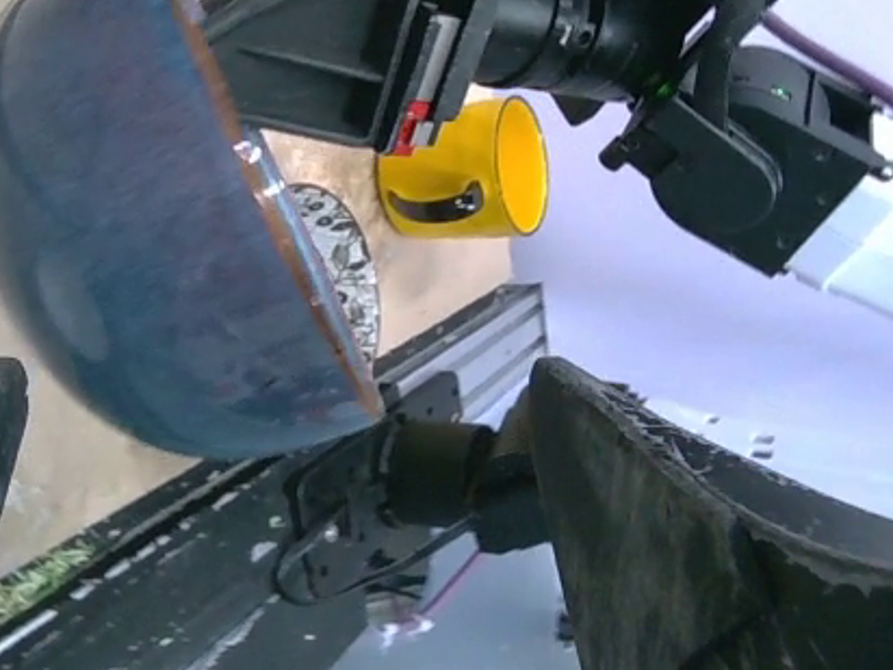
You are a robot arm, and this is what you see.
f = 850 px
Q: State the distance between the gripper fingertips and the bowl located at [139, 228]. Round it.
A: 4 centimeters
